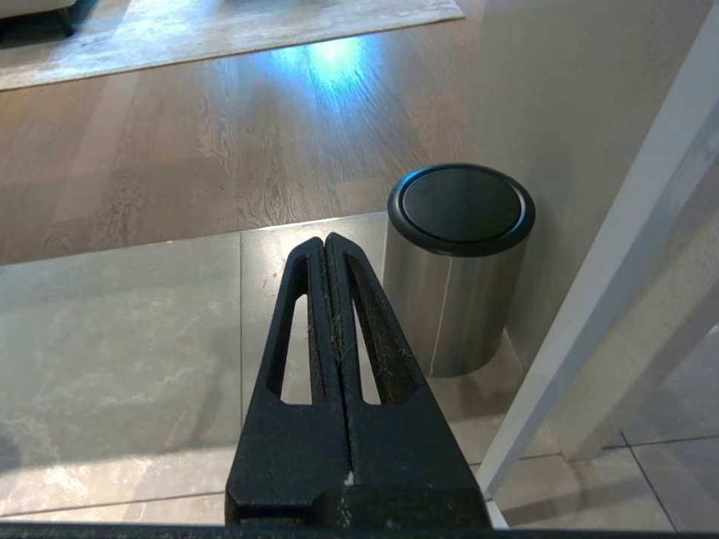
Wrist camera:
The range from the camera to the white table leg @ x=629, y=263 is 26 centimetres.
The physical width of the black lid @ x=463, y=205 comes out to 20 centimetres.
